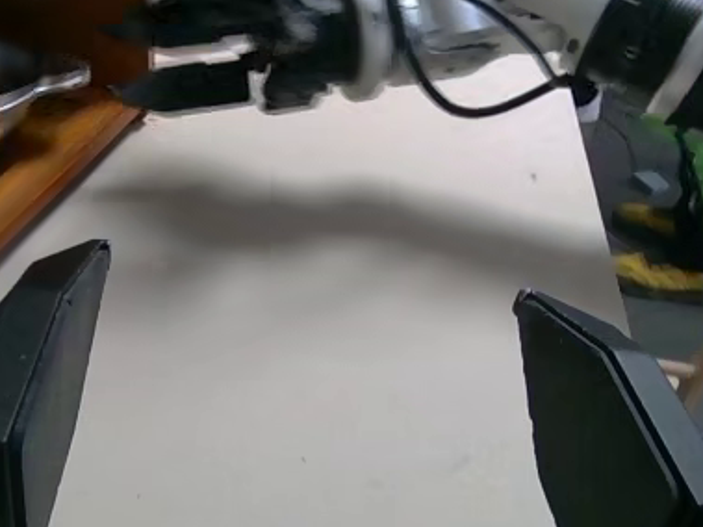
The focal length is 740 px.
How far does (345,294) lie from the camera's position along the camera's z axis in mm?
334

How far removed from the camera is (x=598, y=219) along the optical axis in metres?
0.41

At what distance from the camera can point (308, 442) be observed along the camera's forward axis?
25.9cm

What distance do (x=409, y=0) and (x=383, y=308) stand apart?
0.514 feet

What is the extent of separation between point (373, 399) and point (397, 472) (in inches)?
1.35

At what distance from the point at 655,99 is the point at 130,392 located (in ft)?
0.88

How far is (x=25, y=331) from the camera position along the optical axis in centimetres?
7.6

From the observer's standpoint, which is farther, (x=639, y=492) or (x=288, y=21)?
(x=288, y=21)

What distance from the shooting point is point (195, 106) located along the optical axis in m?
0.36

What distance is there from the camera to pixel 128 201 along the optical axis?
1.223 ft

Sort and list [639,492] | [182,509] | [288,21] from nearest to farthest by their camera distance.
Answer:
[639,492], [182,509], [288,21]

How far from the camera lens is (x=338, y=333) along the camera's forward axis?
311 millimetres

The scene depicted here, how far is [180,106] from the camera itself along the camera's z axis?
0.36 m

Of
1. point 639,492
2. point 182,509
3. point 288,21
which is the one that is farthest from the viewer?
point 288,21

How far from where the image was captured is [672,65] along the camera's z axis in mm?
343

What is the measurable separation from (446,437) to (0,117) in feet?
0.82

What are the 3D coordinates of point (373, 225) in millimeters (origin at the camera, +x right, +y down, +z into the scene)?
(11, -20, 382)

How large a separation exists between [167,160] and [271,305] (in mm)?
139

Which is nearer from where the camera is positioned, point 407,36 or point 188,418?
point 188,418

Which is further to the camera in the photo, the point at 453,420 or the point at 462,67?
the point at 462,67

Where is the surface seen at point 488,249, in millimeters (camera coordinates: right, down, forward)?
(67, -7, 376)

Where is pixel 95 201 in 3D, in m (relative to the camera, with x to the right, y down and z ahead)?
(-0.133, -0.032, 0.369)
